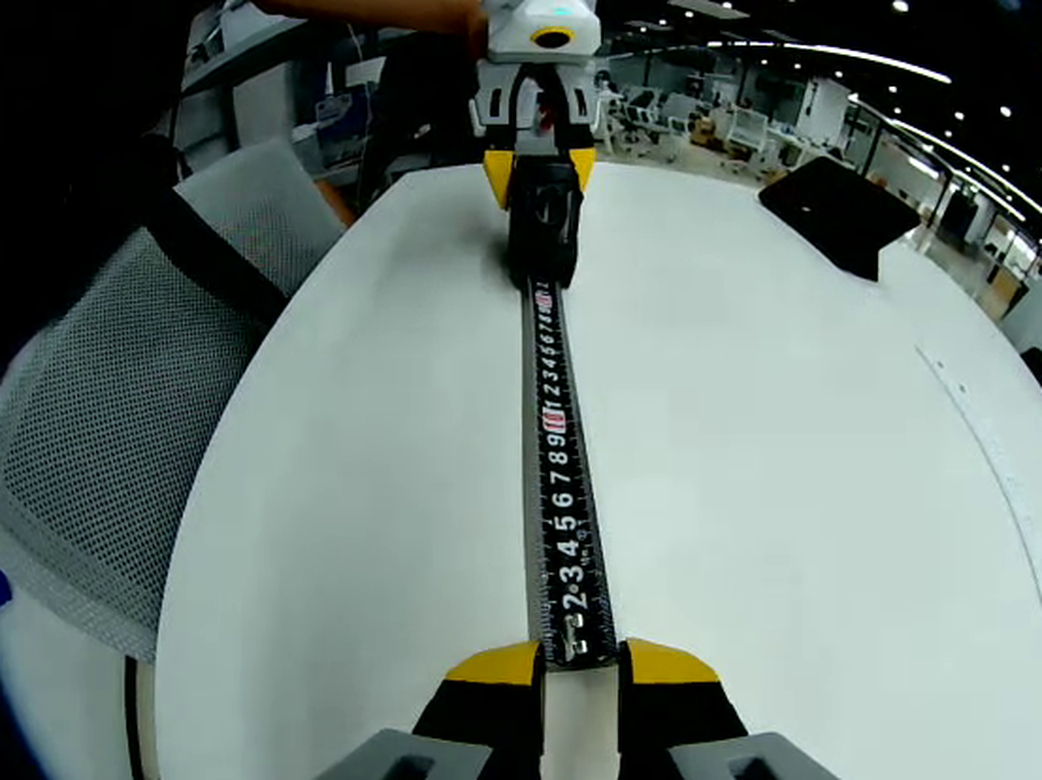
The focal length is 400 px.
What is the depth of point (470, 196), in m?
0.369
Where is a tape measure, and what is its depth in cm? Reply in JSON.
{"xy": [575, 630], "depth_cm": 11.8}
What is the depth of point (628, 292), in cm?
25.8
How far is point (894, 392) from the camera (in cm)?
23.8
